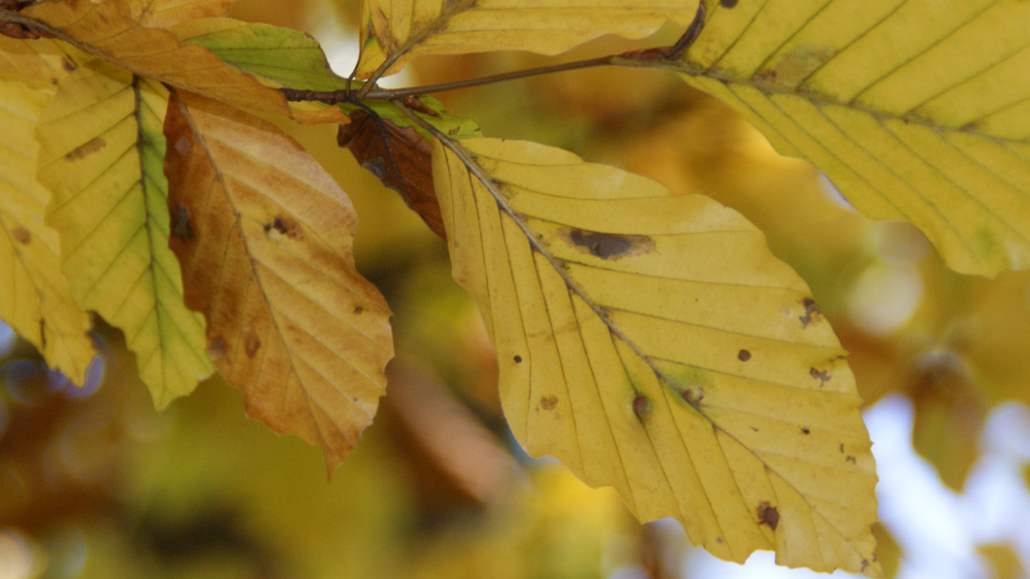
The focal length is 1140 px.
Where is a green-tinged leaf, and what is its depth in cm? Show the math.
Pixel: (661, 353)
Endpoints: (440, 142), (875, 558)
Apparent span = √((875 − 440)² + (558 − 142)²) = 602 px
True span ≈ 8.1 cm
Distance from the camera = focal length × true span ÷ apparent span = 1140 × 8.1 ÷ 602 = 15.3 cm
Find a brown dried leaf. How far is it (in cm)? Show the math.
Pixel: (273, 273)
Endpoints: (195, 96), (349, 449)
Apparent span = √((349 − 195)² + (449 − 96)²) = 385 px
True span ≈ 5.5 cm
Distance from the camera = focal length × true span ÷ apparent span = 1140 × 5.5 ÷ 385 = 16.3 cm
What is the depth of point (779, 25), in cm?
15.0
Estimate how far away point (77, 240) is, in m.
0.161
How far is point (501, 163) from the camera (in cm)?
15.4
